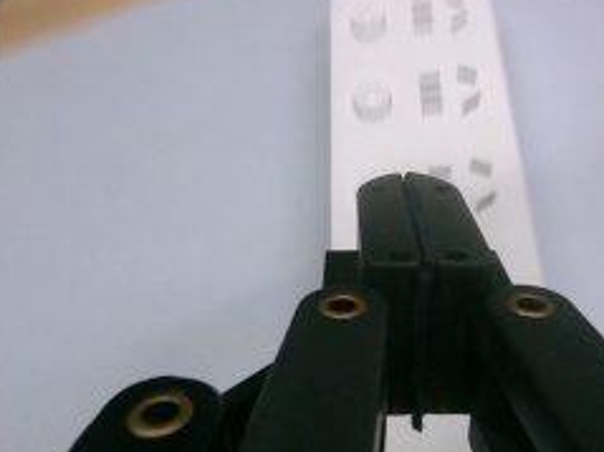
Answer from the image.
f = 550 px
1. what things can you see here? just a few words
white power strip, black gripper, pale surface
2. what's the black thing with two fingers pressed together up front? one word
gripper
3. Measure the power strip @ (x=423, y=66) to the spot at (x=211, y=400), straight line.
About 18.5 centimeters.
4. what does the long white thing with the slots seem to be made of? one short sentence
it looks like it's made of plastic.
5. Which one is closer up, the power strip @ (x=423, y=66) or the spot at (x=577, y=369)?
The spot at (x=577, y=369) is closer.
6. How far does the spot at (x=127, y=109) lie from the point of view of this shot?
It's roughly 29.3 centimeters from the lens.
